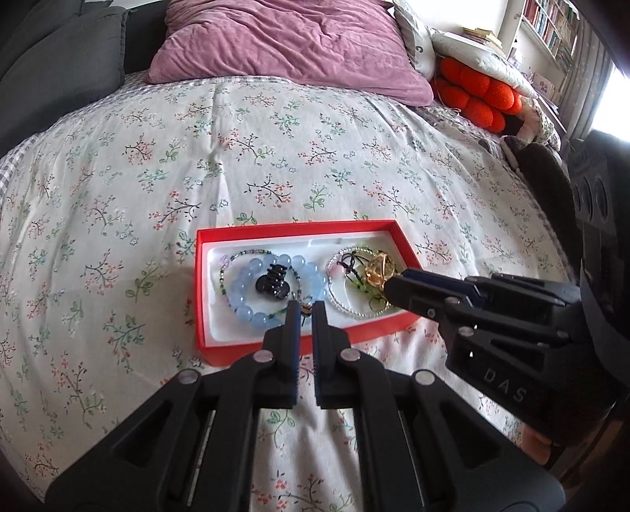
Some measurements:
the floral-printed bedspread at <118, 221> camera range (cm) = 21.4
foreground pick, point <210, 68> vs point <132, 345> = point <132, 345>
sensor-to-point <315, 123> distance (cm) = 35.8
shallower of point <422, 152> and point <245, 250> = point <245, 250>
